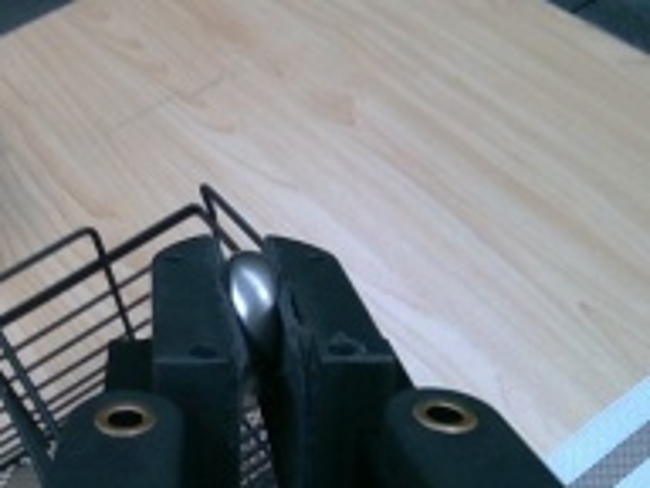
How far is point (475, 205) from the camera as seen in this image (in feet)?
1.444

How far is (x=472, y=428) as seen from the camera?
0.070 meters

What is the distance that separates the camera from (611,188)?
0.450 metres

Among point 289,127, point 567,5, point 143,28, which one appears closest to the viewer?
point 289,127

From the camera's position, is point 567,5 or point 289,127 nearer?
point 289,127

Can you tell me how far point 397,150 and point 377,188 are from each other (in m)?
0.033

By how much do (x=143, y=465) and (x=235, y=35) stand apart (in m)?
0.506

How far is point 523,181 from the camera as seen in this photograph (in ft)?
1.485

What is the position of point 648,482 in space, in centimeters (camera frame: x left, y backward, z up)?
(-13.5, -34.7, -10.2)

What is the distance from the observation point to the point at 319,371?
0.077 m

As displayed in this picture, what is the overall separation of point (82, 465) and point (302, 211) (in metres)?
0.378

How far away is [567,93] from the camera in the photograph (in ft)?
1.633

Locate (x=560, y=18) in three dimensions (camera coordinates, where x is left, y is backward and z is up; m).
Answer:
(-0.156, -0.543, 0.154)

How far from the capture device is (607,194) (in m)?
0.447

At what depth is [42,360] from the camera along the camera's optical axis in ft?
1.189

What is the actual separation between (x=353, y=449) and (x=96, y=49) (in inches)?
20.00

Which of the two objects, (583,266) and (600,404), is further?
(583,266)

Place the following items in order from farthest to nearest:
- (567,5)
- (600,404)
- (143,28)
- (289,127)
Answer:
(567,5)
(143,28)
(289,127)
(600,404)

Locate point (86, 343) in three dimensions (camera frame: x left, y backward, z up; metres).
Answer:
(0.128, -0.380, -0.054)

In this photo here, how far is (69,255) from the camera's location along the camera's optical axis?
1.367ft

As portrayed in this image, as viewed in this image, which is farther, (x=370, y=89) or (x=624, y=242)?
(x=370, y=89)

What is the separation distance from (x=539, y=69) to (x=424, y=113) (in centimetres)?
8.4

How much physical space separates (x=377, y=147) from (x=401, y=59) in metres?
0.085
